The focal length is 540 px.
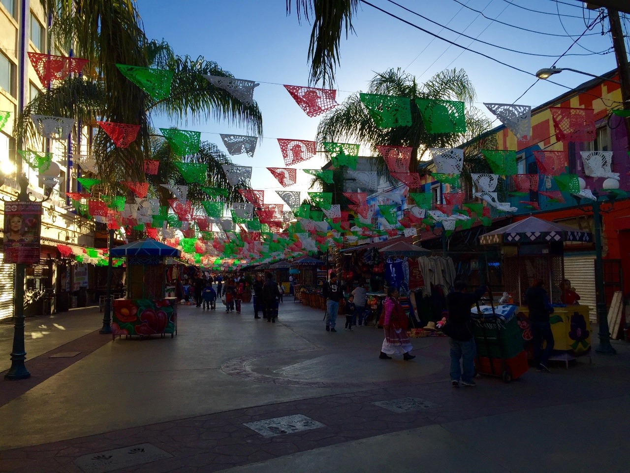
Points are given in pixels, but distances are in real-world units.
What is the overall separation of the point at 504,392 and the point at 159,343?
30.8 ft

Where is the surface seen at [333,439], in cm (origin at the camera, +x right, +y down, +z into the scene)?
(20, 219, 583)

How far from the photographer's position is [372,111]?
1026 centimetres

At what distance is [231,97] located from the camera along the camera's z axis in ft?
52.3

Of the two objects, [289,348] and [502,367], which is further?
[289,348]

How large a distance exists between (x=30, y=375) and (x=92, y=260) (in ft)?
65.5

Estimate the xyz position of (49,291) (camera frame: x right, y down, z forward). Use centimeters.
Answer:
(-1219, 255, 2480)

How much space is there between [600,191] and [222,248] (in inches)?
1330

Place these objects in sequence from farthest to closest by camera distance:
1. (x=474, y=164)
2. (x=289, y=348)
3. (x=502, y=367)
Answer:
(x=474, y=164) > (x=289, y=348) > (x=502, y=367)

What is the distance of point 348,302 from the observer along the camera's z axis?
18250 mm

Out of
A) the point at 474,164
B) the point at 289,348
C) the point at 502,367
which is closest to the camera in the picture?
the point at 502,367

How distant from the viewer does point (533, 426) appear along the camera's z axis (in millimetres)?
6109

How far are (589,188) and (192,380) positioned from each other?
446 inches

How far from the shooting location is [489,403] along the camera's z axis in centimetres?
729

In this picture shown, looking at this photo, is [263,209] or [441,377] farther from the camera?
[263,209]

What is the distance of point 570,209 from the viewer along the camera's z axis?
18844 mm

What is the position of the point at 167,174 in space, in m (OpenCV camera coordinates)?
(-6.58, -2.77, 23.97)

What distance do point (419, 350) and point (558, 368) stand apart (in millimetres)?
3603

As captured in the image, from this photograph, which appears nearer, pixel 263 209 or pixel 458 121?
pixel 458 121

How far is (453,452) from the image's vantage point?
5.33m

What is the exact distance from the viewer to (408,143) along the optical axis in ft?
60.5

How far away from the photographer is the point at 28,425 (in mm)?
6512

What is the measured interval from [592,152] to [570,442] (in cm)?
849
